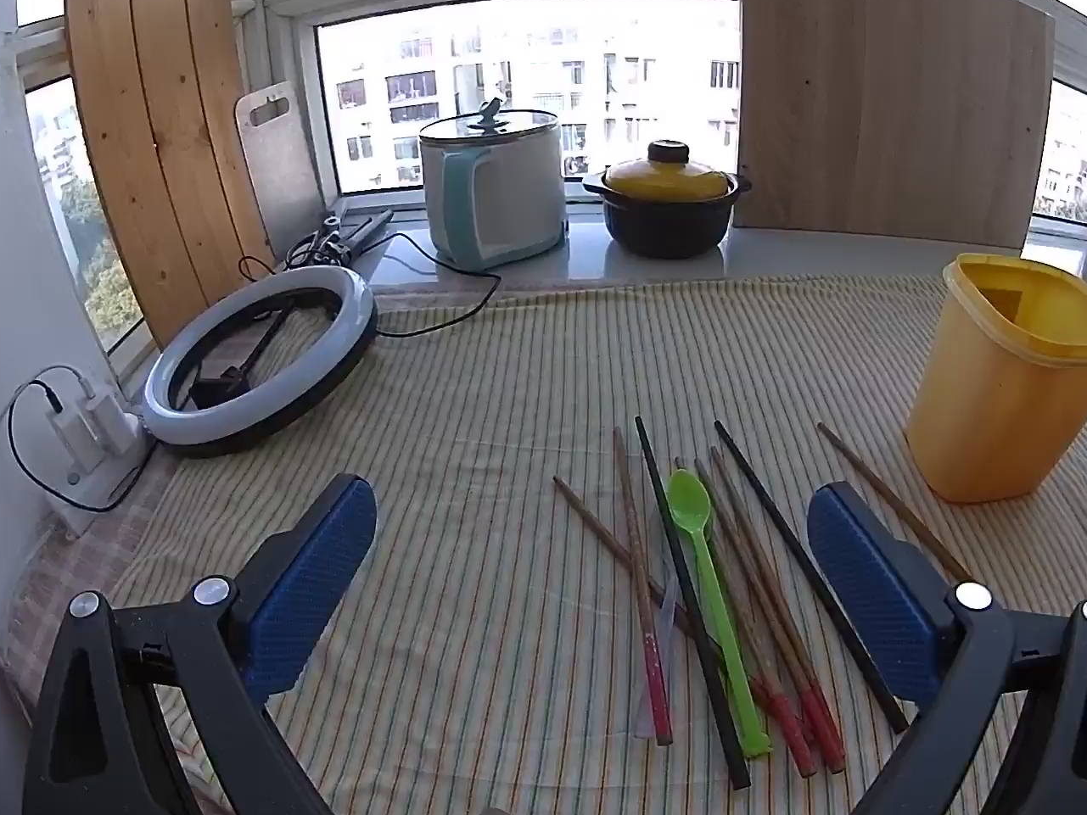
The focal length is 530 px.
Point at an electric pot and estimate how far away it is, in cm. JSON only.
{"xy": [496, 188], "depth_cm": 52.1}
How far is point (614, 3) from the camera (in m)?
0.614
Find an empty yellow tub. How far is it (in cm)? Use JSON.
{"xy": [1010, 383], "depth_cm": 21.8}
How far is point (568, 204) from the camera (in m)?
0.736
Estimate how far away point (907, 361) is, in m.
0.412
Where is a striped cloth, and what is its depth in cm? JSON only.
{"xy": [501, 392], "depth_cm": 39.6}
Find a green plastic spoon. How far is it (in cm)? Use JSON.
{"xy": [708, 583], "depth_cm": 24.4}
